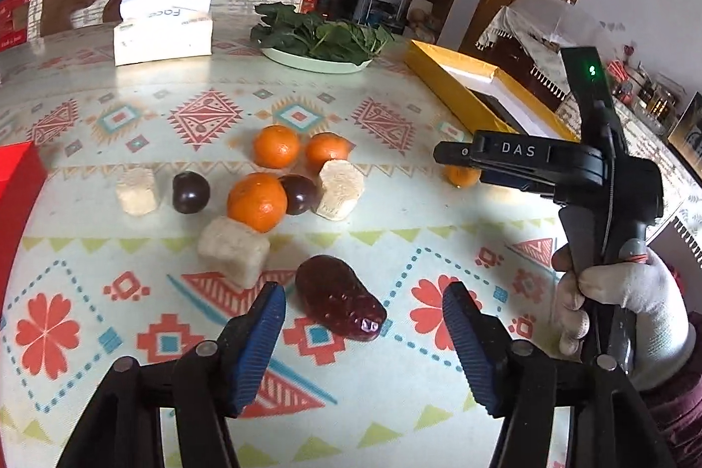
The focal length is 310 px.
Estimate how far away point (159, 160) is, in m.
0.194
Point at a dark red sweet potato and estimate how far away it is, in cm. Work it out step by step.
Pixel: (338, 297)
Opposite edges: (303, 262), (370, 341)
Apparent size = √((370 - 303)² + (341 - 262)²) = 104 px
True size ≈ 5.0 cm
Distance from the camera = focal length × true size / apparent size = 310 × 5.0 / 104 = 14.9 cm
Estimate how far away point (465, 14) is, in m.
2.424
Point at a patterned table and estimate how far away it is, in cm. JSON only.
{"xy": [366, 110], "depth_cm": 32.9}
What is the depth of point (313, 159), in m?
0.218
